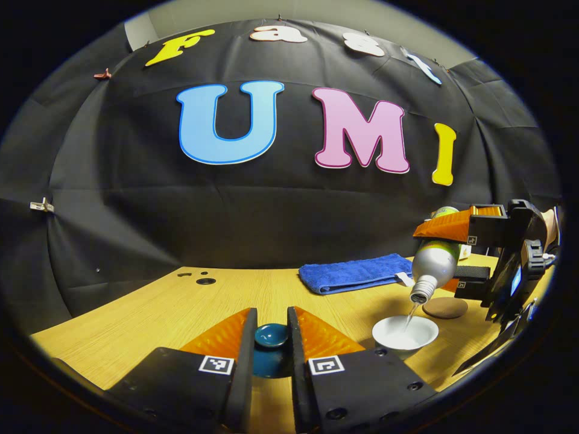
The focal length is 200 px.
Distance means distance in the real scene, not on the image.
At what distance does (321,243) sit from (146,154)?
0.66 meters

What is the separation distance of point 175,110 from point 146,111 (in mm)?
118

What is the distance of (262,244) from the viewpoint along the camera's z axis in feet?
1.96

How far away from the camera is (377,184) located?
1.978 feet

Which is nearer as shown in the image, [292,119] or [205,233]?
[292,119]

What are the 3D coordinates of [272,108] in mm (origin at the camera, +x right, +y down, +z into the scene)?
(-42, -367, 491)

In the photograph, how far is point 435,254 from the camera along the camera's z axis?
7.29 inches

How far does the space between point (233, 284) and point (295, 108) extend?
60.5 centimetres

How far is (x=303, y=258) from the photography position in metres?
0.63

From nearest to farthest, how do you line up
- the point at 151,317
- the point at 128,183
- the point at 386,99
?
the point at 151,317
the point at 128,183
the point at 386,99

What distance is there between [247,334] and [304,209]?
50.7 cm

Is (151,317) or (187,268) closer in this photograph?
(151,317)

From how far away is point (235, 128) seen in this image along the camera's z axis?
489mm

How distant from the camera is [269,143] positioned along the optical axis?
51.5 centimetres

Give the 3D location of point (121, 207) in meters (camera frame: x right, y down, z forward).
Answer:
(-0.563, -0.040, 0.469)

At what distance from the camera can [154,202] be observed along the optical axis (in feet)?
1.63

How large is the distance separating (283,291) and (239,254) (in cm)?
22.8

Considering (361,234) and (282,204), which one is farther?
(361,234)

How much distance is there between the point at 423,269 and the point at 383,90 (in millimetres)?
739

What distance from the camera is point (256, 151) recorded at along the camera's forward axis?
0.51 meters

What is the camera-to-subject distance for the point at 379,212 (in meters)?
0.63

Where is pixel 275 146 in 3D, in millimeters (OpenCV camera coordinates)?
(-38, -233, 523)

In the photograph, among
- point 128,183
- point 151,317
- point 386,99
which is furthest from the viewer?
point 386,99
